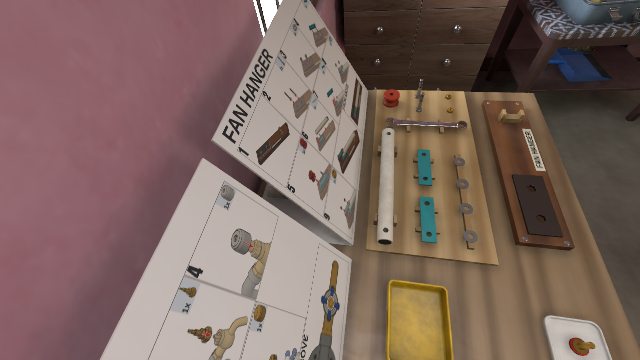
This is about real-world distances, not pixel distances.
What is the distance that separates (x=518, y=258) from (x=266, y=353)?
0.415m

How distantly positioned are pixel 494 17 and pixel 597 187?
0.978 metres

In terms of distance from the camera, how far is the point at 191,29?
0.347m

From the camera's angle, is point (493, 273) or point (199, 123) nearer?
point (199, 123)

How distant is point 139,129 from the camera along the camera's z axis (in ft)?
0.920

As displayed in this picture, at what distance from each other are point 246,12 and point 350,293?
515 millimetres

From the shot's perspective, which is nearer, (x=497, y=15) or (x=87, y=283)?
(x=87, y=283)

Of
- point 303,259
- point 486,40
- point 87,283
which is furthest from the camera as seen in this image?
point 486,40

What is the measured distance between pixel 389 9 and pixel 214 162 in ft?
4.241

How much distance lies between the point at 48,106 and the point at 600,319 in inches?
26.57

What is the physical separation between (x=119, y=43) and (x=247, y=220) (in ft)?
0.681

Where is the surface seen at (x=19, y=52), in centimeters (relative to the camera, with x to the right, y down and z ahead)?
(-20.0, -8.5, 18.2)

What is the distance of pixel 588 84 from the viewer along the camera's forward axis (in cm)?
145.9

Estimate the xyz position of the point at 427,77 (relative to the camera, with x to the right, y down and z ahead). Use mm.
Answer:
(620, -591, 1574)

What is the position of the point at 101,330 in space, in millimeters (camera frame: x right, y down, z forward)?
(-205, 141, 256)

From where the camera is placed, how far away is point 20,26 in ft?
0.595

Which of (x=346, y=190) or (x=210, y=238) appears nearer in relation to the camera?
(x=210, y=238)

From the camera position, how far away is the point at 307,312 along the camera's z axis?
352 millimetres

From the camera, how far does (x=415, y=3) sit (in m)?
1.274

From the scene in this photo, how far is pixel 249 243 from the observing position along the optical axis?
11.89 inches

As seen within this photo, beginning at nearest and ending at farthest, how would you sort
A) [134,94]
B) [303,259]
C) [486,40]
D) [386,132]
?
[134,94] < [303,259] < [386,132] < [486,40]

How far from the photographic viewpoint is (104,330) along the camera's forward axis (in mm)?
259

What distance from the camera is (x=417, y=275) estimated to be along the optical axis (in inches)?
17.55
